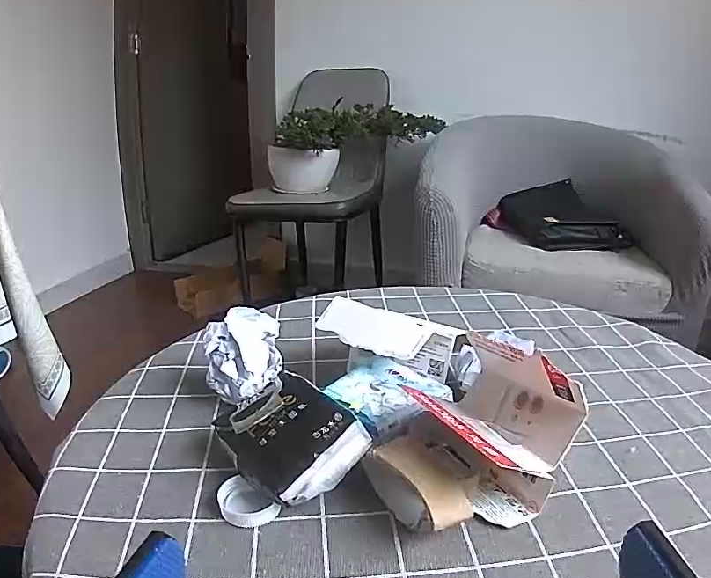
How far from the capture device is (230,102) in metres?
2.87

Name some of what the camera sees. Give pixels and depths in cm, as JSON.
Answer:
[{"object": "grey armchair", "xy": [571, 282], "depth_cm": 110.0}, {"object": "white lid", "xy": [251, 504], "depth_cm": 24.6}, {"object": "potted plant", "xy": [305, 160], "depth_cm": 157.8}, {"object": "black packet", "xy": [291, 435], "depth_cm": 24.7}, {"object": "crumpled paper ball", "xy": [241, 353], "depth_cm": 32.0}, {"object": "white box", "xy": [392, 330], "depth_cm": 32.4}]

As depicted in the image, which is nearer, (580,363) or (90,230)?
(580,363)

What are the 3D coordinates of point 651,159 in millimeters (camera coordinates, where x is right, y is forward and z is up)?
(775, 1269, 374)

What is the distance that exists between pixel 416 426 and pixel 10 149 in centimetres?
219.0

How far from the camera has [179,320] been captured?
186.0cm

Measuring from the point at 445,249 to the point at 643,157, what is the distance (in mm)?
673

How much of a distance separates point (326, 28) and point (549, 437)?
185.7cm

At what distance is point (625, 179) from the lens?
1.35 meters

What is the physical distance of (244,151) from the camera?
9.971 ft

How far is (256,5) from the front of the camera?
2776 millimetres

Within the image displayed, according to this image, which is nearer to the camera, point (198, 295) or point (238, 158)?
point (198, 295)

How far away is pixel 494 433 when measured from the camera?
258 millimetres

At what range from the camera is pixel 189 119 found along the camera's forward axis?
2.64 m

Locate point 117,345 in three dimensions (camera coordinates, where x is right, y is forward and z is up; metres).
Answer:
(-0.810, 1.709, -0.166)

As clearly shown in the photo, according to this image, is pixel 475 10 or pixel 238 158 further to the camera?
pixel 238 158

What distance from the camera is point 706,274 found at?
3.274ft

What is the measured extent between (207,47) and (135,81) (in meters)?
0.53
